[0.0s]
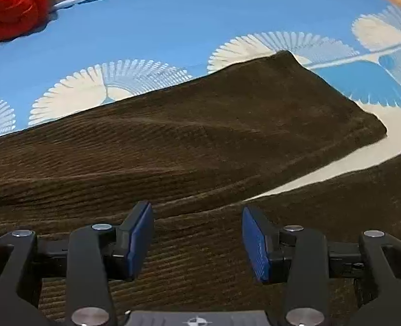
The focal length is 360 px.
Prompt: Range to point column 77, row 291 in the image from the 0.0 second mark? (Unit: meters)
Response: 0.067 m.

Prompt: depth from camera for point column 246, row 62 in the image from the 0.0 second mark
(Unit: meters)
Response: 0.558 m.

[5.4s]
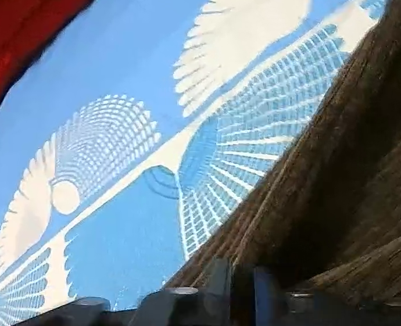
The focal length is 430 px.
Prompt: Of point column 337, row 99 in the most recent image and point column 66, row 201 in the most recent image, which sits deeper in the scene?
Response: Point column 66, row 201 in the most recent image.

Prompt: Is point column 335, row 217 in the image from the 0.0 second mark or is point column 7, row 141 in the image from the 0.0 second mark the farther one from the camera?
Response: Point column 7, row 141 in the image from the 0.0 second mark.

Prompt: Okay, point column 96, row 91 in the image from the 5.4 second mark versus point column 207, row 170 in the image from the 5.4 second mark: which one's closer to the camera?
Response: Point column 207, row 170 in the image from the 5.4 second mark.

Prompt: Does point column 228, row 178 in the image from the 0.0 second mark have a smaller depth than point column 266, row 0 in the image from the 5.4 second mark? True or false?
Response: False.

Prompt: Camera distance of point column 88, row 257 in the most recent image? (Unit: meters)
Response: 0.329 m.

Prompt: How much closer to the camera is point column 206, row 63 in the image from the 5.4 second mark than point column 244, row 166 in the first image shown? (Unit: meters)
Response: 0.060 m.

